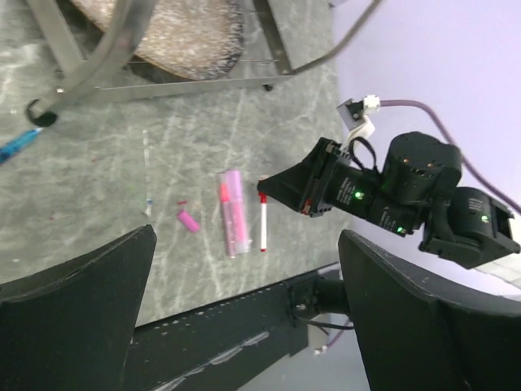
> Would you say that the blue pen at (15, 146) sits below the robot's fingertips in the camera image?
No.
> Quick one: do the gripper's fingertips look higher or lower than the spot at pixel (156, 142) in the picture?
Lower.
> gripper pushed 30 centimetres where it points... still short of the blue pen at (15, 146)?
No.
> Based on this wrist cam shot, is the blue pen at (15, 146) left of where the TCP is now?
Yes.
